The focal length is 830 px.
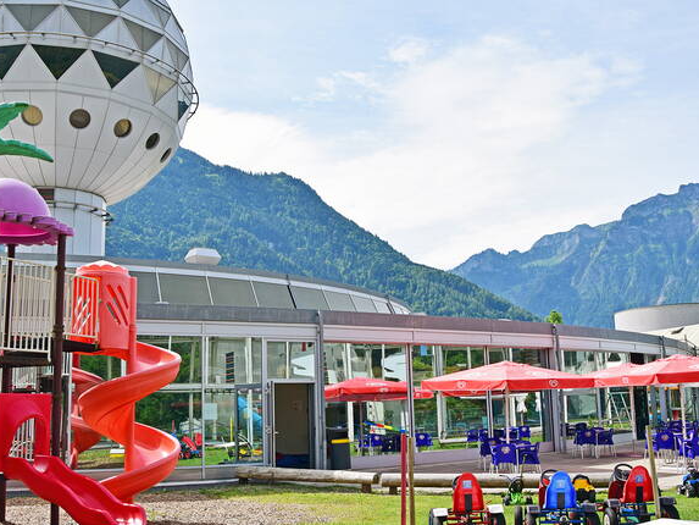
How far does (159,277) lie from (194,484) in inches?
226

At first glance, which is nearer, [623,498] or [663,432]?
[623,498]

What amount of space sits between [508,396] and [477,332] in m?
4.56

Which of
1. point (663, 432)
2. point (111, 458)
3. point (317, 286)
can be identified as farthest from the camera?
point (317, 286)

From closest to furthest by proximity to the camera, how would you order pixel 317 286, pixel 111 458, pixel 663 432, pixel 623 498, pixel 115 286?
pixel 623 498
pixel 115 286
pixel 111 458
pixel 663 432
pixel 317 286

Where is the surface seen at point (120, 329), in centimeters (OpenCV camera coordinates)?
(-358, 104, 1293)

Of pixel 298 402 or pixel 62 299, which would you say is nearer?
pixel 62 299

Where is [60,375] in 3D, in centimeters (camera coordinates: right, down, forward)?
(-403, 157, 1153)

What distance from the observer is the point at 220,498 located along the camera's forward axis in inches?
609

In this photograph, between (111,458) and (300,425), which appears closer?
(111,458)

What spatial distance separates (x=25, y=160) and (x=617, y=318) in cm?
6589

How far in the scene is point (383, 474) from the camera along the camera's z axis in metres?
16.1

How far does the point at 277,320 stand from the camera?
19583 millimetres

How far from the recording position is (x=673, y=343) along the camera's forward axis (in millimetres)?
35173

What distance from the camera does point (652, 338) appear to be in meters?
32.2

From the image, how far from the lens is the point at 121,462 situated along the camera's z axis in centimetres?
1719

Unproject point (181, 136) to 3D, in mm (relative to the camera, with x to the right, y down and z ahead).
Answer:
(-5271, -3951, 25962)

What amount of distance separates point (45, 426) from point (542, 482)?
22.5ft

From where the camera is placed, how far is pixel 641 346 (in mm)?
31251

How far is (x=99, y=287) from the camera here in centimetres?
1261

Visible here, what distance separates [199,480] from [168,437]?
3787mm

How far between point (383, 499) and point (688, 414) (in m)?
25.6

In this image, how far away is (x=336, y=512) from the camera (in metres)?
13.4
